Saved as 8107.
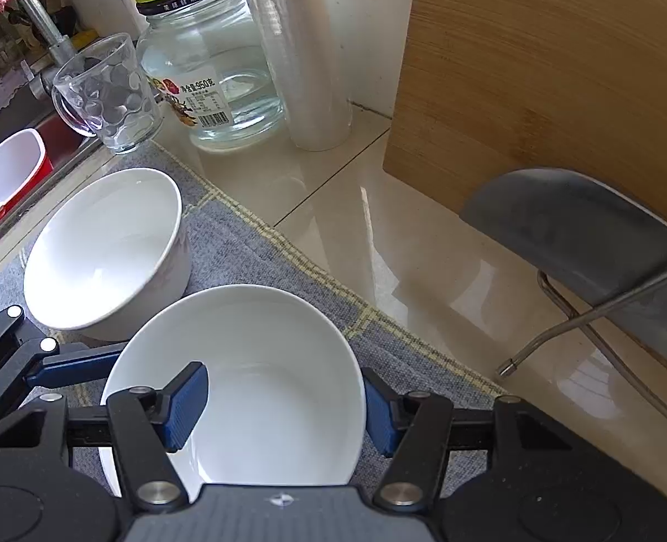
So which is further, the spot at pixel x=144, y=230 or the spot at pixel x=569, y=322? the spot at pixel x=144, y=230
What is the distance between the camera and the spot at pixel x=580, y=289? 0.138 meters
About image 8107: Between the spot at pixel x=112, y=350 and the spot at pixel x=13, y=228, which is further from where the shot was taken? the spot at pixel x=13, y=228
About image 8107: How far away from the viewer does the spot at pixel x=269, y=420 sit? 0.150 meters
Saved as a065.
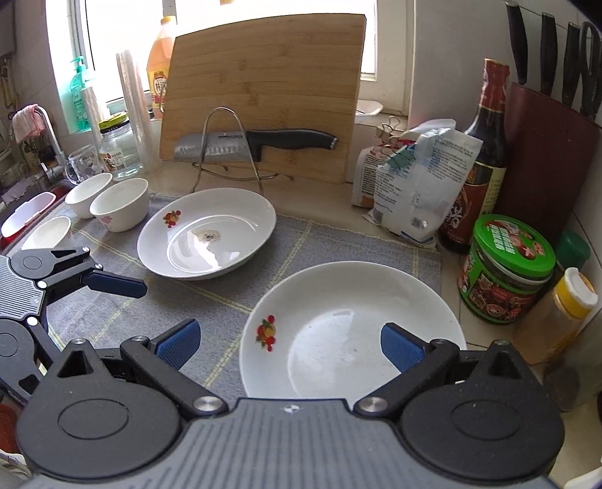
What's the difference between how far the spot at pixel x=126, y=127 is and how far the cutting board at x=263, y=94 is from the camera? 0.156 meters
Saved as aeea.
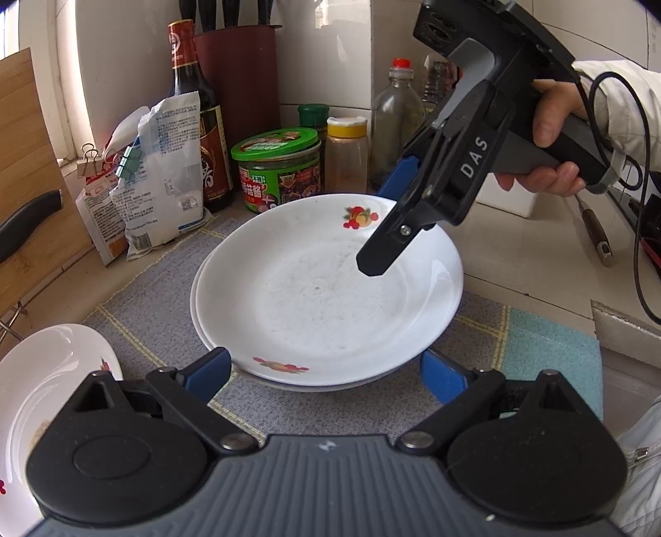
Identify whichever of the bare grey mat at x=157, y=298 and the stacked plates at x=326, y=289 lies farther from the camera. the bare grey mat
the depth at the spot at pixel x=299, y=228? 0.235 meters
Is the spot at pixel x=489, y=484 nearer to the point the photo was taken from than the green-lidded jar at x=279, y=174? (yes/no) yes
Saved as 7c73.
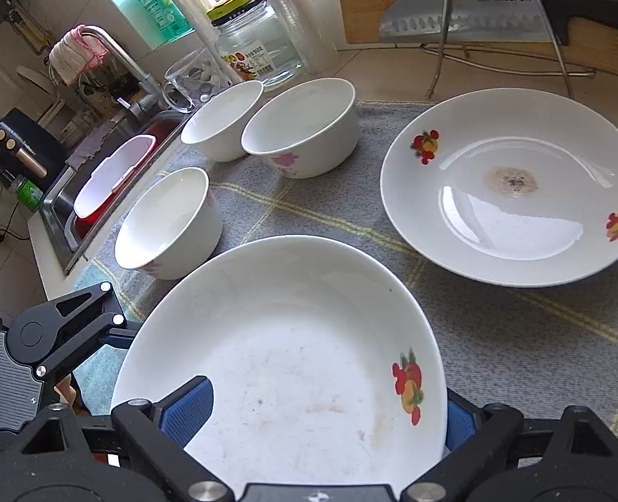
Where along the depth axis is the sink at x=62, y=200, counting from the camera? 0.919 meters
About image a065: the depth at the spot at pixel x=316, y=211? 0.402 meters
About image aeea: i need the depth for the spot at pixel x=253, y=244 0.215 meters
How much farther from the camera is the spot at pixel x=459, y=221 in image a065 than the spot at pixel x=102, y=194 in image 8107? 0.063 meters
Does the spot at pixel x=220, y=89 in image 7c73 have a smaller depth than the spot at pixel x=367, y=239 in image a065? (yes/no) no
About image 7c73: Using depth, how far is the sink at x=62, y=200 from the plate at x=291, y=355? 1.065 meters
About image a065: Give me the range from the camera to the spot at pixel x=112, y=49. 0.590 meters
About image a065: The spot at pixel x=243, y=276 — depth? 0.313 meters
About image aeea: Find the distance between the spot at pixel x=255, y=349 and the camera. 0.160 meters
